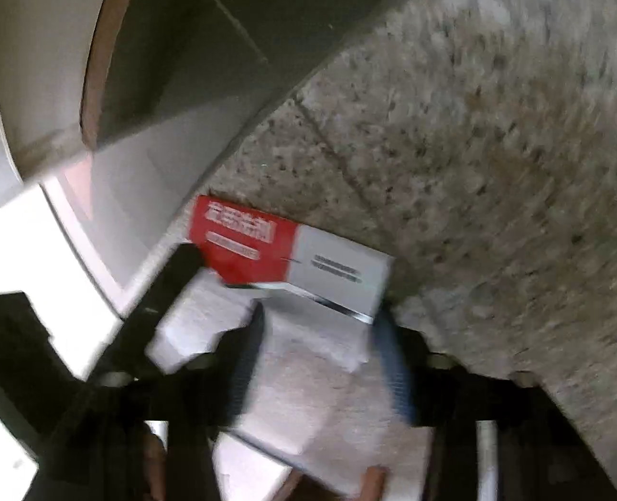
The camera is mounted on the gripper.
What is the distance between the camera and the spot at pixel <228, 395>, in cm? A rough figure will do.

7 cm

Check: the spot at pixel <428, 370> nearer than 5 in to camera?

Yep

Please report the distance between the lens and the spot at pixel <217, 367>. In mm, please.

80 mm

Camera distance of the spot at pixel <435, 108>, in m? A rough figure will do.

0.07 m

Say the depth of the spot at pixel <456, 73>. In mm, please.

63 mm

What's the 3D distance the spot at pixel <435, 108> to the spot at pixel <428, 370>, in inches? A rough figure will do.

3 in

